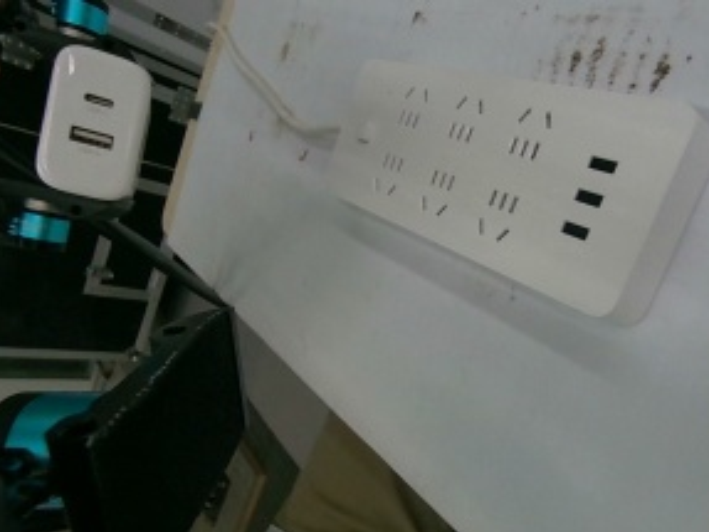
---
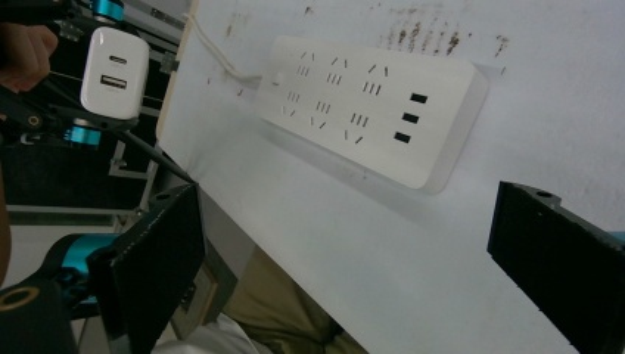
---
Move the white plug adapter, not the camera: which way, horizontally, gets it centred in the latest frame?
right
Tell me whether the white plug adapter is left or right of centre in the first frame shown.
left
